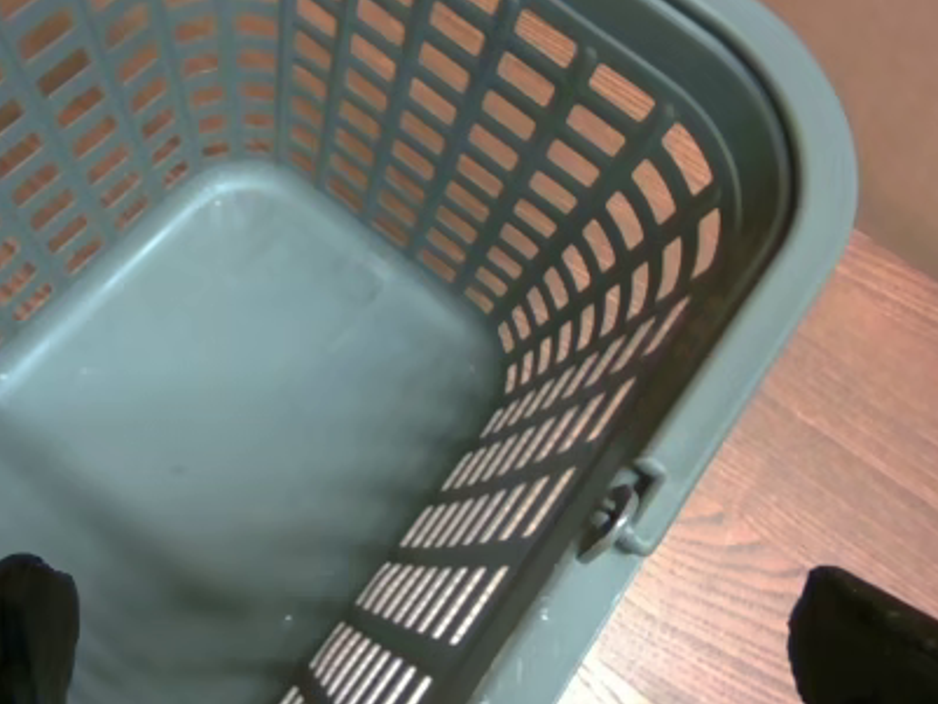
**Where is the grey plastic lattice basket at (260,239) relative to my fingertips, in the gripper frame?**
Left 10.1 cm, down 8.2 cm and forward 37.1 cm

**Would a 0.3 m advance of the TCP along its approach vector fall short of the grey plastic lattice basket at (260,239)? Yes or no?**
Yes

